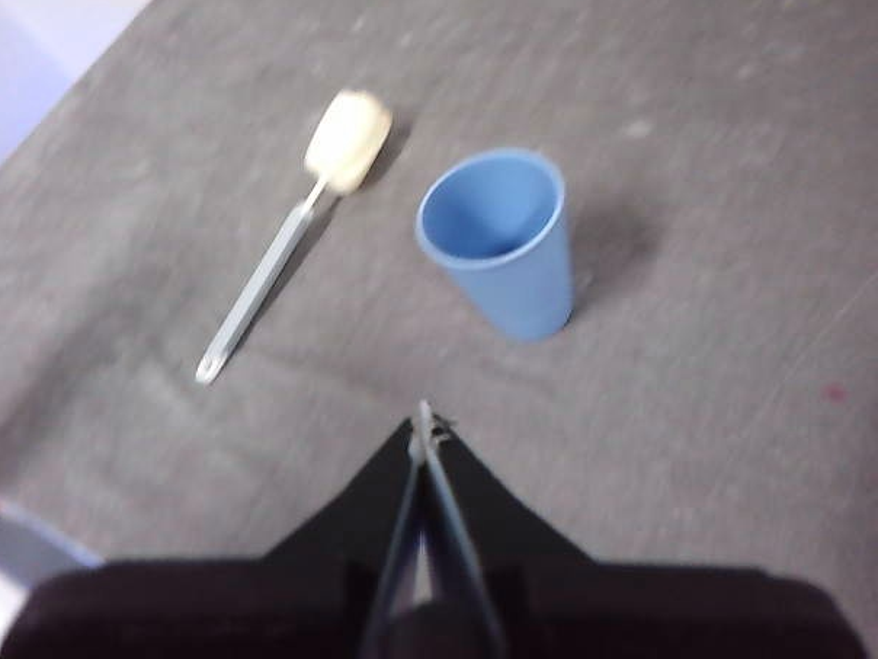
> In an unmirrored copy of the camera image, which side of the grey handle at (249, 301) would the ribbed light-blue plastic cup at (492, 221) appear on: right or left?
right
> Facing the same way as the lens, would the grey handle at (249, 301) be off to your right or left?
left
